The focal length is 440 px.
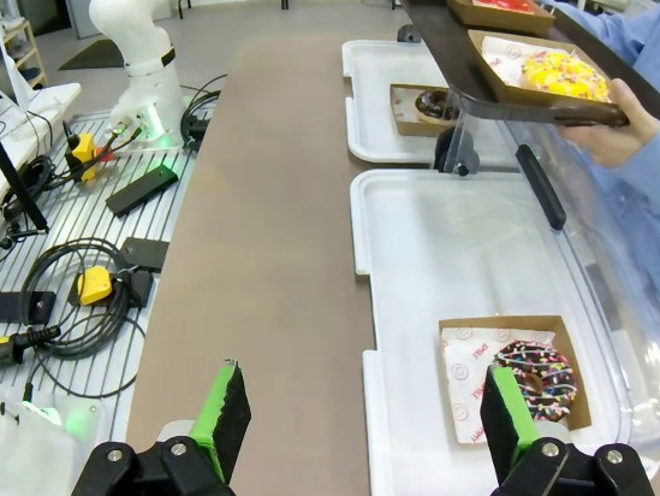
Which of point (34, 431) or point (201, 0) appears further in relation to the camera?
point (201, 0)

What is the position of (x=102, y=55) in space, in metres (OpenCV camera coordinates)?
(-1.941, -1.629, 3.106)

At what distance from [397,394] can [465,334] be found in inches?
3.89

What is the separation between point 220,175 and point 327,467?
17.47 inches

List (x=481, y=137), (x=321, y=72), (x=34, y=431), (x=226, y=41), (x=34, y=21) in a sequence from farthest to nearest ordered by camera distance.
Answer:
(x=34, y=21) → (x=226, y=41) → (x=321, y=72) → (x=481, y=137) → (x=34, y=431)

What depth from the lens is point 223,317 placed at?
47.3 centimetres

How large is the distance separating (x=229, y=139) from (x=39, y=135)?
1.948 ft

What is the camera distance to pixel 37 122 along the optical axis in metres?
0.912

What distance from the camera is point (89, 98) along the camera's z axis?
8.452 feet

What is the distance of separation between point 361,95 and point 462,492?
0.661 metres

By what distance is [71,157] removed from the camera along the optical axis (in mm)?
806

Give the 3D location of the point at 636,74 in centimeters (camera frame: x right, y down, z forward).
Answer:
(39.5, -22.7, 43.2)

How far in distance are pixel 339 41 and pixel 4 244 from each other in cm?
86.2

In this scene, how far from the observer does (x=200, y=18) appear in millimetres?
3544

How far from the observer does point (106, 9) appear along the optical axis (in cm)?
66.3

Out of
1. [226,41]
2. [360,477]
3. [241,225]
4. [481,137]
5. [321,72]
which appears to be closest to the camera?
[360,477]

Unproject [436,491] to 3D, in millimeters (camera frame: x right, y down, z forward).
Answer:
(94, 216, 336)

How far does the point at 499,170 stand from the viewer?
2.012 feet

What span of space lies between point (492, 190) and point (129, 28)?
29.05 inches

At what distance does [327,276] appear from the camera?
1.668 ft

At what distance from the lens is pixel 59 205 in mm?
812

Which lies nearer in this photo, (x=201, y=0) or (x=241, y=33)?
(x=241, y=33)

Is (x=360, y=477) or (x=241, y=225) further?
(x=241, y=225)
